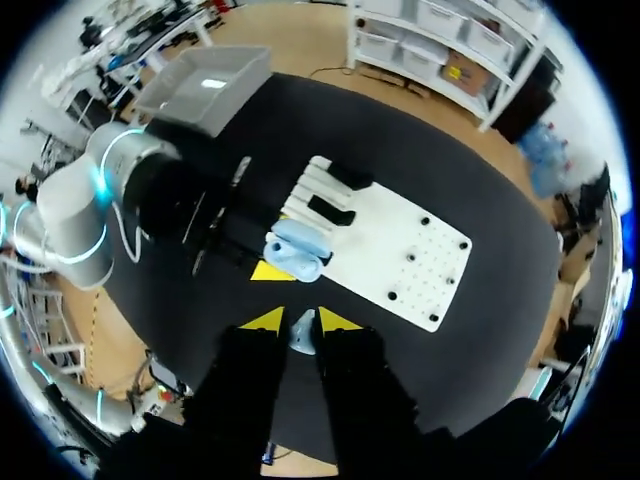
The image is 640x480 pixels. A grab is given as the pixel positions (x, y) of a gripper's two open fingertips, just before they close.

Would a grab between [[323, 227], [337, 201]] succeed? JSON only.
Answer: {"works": true}

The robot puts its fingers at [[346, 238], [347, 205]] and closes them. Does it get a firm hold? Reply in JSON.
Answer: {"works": true}

